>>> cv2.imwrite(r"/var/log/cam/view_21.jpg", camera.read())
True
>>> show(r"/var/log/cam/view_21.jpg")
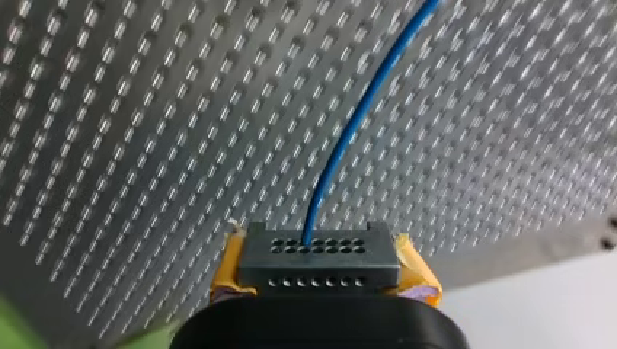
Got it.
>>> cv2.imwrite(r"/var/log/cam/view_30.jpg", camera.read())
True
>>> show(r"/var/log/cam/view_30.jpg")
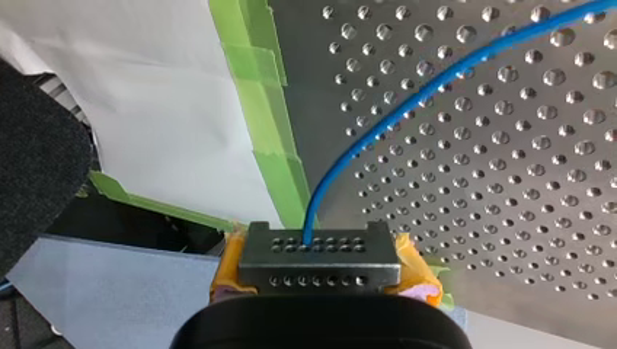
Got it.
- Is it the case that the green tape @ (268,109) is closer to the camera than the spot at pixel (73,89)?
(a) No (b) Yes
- (b)
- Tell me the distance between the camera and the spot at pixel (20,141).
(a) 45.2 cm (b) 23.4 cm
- (a)
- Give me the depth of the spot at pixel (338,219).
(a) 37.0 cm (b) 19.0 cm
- (a)
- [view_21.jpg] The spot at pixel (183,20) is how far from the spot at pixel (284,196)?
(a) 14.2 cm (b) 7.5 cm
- (a)
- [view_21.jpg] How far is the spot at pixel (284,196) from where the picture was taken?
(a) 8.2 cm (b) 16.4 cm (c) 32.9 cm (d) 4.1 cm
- (c)
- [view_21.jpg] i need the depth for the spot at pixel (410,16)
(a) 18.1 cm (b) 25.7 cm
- (b)
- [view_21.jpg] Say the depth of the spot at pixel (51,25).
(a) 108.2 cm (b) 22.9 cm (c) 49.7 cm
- (b)
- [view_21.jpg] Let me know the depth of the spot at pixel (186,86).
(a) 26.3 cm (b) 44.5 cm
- (a)
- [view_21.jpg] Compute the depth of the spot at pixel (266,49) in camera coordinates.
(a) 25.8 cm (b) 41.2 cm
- (a)
